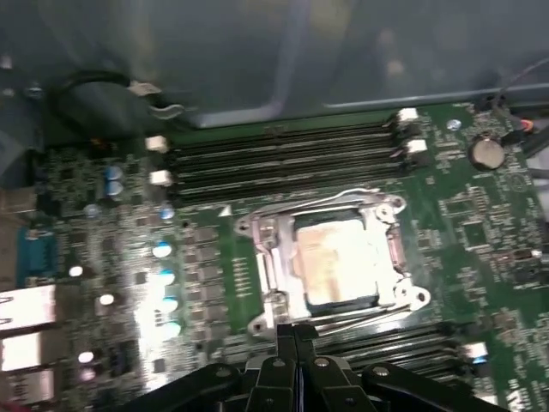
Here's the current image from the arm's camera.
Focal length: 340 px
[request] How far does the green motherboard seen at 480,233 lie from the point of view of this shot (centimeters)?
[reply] 20.7 cm
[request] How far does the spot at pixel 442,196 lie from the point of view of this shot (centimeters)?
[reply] 21.0 cm
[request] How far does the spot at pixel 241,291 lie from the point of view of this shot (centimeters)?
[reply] 18.7 cm
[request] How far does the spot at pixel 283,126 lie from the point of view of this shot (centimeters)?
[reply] 21.0 cm
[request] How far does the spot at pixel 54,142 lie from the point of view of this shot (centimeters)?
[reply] 19.2 cm
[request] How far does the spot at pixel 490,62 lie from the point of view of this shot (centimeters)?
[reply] 19.0 cm
